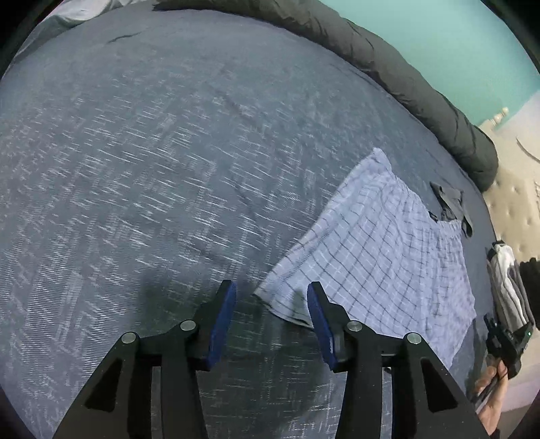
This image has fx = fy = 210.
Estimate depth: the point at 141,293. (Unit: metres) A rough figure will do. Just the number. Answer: 0.10
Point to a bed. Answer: 152,162
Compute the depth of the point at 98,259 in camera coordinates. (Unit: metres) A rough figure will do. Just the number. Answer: 0.09
